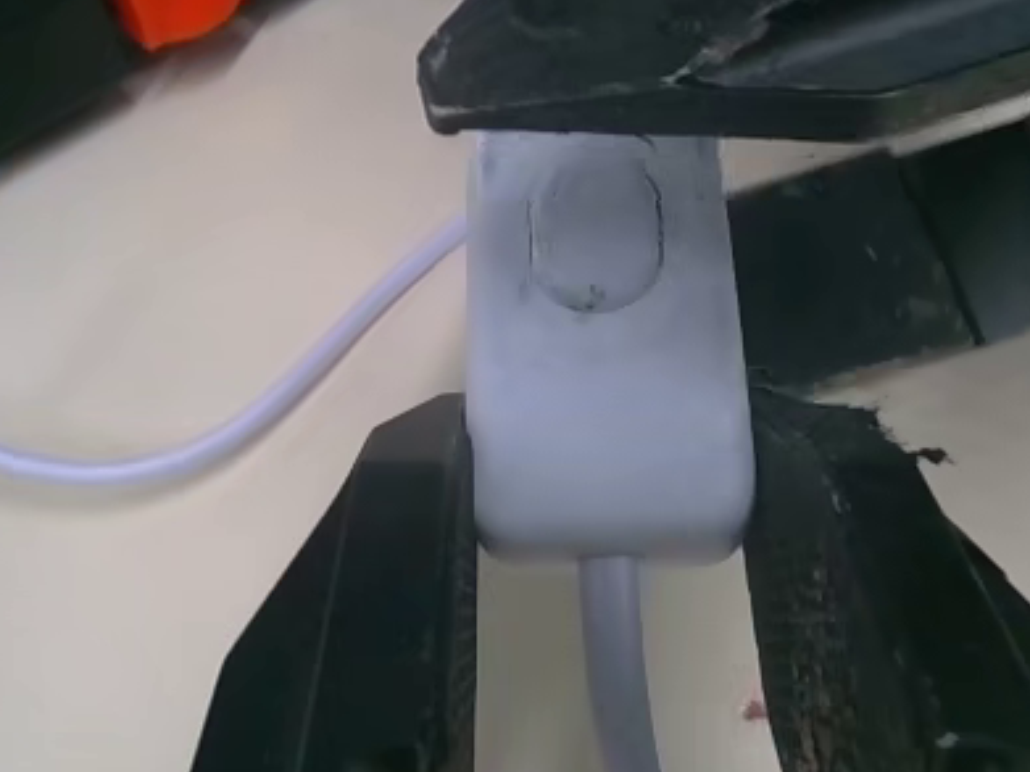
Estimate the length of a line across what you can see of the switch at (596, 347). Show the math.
True span ≈ 2.3 cm
Endpoints: (467, 347), (738, 347)
Span in the image = 738 − 467 = 271 px
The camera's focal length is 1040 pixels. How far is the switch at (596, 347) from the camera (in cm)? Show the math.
Depth = focal length × true span / span in the image = 1040 × 2.3 / 271 = 8.8 cm
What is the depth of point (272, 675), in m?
0.063
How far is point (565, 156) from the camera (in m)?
0.093
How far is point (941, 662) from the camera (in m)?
0.062
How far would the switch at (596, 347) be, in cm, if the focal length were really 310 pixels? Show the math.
Depth = focal length × true span / span in the image = 310 × 2.3 / 271 = 2.6 cm
